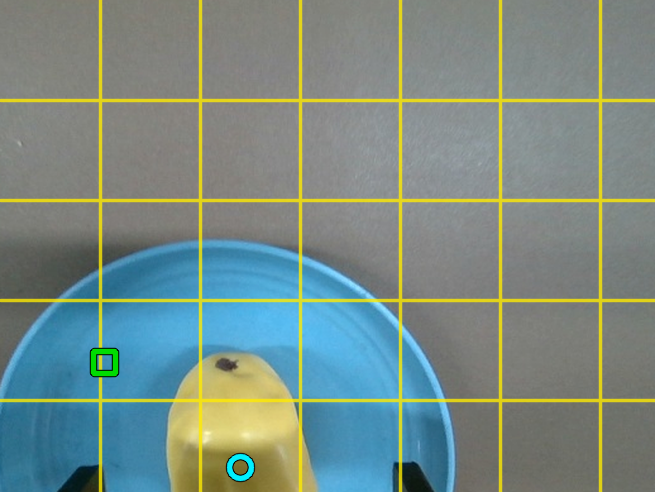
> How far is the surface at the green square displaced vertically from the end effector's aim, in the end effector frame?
up: 2.6 cm
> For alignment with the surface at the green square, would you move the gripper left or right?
left
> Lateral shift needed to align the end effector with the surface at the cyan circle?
left: 0.3 cm
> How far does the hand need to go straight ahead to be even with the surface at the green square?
approximately 5.6 cm
